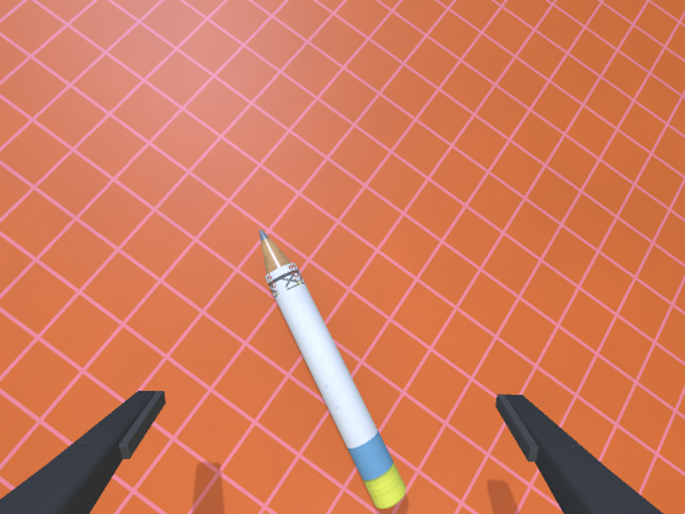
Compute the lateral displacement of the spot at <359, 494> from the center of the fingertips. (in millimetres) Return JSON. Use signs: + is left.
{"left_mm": -10}
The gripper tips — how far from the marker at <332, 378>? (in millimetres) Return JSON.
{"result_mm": 28}
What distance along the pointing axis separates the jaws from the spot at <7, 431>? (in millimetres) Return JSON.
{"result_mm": 18}
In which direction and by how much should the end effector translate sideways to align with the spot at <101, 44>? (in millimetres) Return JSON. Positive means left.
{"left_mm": 110}
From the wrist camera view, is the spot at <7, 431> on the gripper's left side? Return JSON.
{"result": true}
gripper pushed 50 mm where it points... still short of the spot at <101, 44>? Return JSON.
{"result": true}
